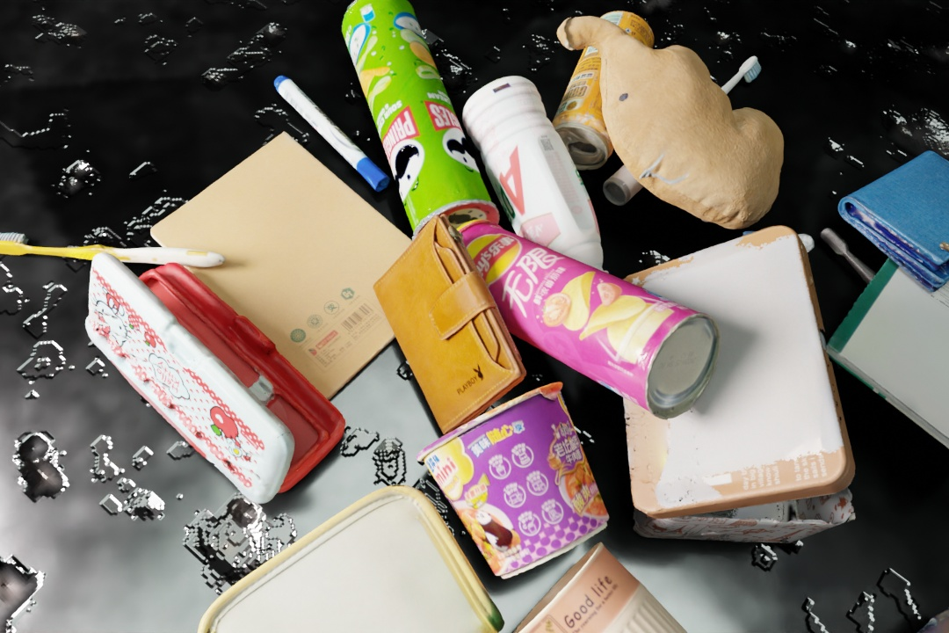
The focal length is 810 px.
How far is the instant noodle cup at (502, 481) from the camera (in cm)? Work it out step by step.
Edges: (417, 460), (561, 385)
Actual size across the view: about 10.9 cm
Size in the image = sqrt((561 - 417)^2 + (460 - 385)^2) = 162 px
Depth = focal length * actual size / size in the image = 810 * 10.9 / 162 = 54.5 cm
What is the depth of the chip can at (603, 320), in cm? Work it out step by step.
Edges: (457, 230), (718, 343)
Actual size across the view: about 19.6 cm
Size in the image = sqrt((718 - 457)^2 + (343 - 230)^2) = 284 px
Depth = focal length * actual size / size in the image = 810 * 19.6 / 284 = 55.9 cm
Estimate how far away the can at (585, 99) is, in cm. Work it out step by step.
Edges: (635, 13), (576, 168)
Actual size across the view: about 14.7 cm
Size in the image = sqrt((635 - 576)^2 + (168 - 13)^2) = 166 px
Depth = focal length * actual size / size in the image = 810 * 14.7 / 166 = 71.7 cm
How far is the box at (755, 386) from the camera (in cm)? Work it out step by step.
Edges: (749, 232), (749, 542)
Actual size across the view: about 20.8 cm
Size in the image = 542 - 232 = 310 px
Depth = focal length * actual size / size in the image = 810 * 20.8 / 310 = 54.3 cm
